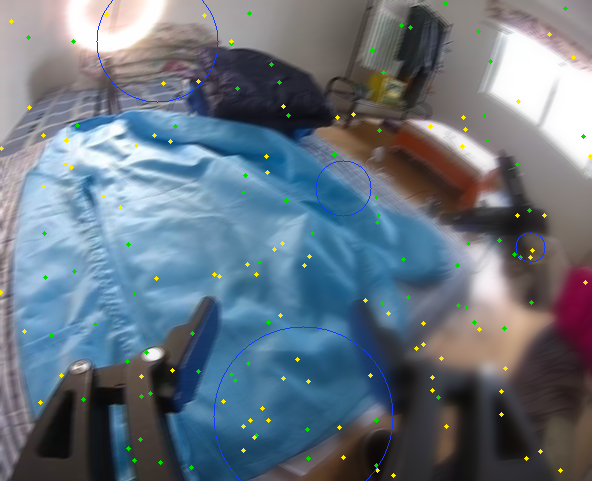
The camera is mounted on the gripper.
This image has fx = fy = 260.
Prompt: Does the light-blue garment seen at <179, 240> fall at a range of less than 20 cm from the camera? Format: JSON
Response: {"estimate": false}

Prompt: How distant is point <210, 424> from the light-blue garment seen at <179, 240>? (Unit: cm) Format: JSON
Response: {"estimate_cm": 22.0}

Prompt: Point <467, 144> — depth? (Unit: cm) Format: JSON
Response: {"estimate_cm": 163.0}

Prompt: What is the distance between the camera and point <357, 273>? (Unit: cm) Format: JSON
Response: {"estimate_cm": 32.7}

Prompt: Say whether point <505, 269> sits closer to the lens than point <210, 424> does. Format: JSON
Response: {"estimate": false}

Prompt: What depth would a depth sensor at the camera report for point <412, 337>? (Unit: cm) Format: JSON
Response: {"estimate_cm": 31.4}

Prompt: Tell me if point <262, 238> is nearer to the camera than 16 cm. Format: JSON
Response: {"estimate": false}

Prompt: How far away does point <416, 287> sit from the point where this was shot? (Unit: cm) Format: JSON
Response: {"estimate_cm": 35.5}

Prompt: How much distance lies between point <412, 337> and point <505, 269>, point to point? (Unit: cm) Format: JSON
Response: {"estimate_cm": 15.6}

